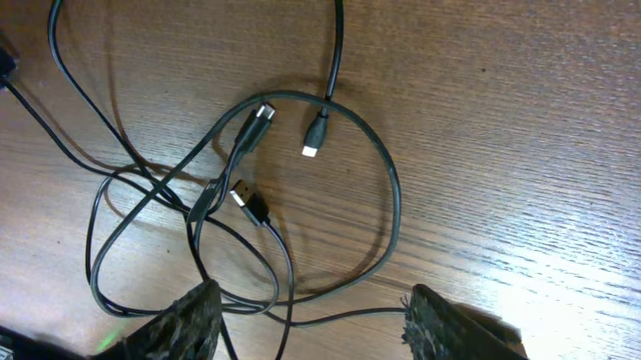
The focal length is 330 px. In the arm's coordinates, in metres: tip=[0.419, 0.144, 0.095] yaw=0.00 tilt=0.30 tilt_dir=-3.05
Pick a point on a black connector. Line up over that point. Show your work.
Black connector: pixel (250, 201)
Going straight down, the gripper lands at: (372, 165)
Gap right in the image ≈ -0.075 m
Gap up in the image ≈ -0.032 m
Image right, in the arm's axes = (cos(yaw), sin(yaw)) = (cos(0.00), sin(0.00)) = (1.000, 0.000)
Image up, in the arm's axes = (-sin(yaw), cos(yaw)) = (0.000, 1.000)
Move = gap right × image right + gap up × image up = -0.075 × (1.000, 0.000) + (-0.032) × (0.000, 1.000) = (-0.075, -0.032) m
Target = tip + move = (0.419, 0.144) + (-0.075, -0.032) = (0.344, 0.112) m
Distance to move = √((-0.075)² + (-0.032)²) = 0.082 m
Already lined up (within 0.02 m)? 0.082 ≥ 0.02, so no
